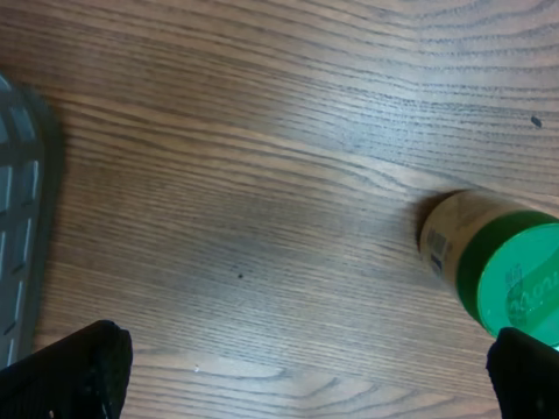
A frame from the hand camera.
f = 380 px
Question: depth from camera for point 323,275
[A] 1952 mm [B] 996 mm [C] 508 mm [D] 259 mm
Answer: D

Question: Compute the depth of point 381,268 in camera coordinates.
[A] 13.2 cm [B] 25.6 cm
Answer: B

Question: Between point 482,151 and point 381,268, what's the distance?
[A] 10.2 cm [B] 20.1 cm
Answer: A

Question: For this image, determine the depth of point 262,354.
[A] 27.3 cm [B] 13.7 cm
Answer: A

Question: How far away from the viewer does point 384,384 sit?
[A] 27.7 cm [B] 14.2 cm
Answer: A

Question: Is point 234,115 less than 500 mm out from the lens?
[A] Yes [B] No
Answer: A

